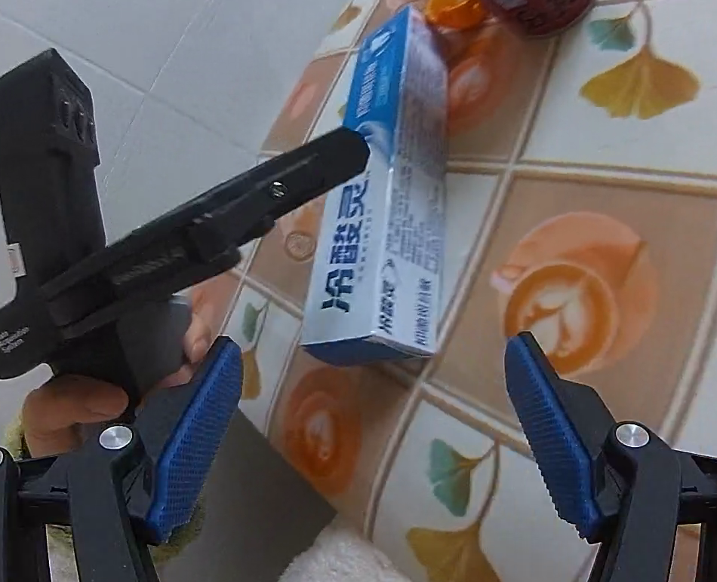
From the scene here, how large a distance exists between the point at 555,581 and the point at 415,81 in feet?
0.685

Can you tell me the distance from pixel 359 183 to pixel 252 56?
28.1 cm

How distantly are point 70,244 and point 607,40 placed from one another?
0.216 m

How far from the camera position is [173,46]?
348 mm

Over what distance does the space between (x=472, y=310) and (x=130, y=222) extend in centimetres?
33.3

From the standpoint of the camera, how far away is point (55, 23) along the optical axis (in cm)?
28.4

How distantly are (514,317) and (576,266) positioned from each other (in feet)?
0.088

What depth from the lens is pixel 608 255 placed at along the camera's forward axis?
0.425ft

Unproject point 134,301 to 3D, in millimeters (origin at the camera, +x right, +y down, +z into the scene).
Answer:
(-64, 5, 124)

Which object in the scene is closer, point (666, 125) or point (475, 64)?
point (666, 125)

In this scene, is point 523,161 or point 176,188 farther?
point 176,188

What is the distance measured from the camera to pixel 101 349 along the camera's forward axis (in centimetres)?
14.9

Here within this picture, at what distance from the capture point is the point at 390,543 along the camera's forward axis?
6.43 inches

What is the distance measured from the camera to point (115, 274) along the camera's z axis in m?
0.121

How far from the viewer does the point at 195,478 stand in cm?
7.6

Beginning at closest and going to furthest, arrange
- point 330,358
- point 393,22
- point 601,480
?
point 601,480 → point 330,358 → point 393,22

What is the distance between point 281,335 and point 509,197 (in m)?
0.146

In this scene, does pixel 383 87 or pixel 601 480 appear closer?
pixel 601 480

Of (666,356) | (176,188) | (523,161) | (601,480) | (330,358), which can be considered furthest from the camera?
(176,188)

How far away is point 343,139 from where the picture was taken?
0.137 metres

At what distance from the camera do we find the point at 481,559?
129mm

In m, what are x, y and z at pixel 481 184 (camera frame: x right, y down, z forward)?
(0.050, -0.043, 0.180)

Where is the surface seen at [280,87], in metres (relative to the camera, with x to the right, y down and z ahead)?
(-0.076, -0.192, 0.411)
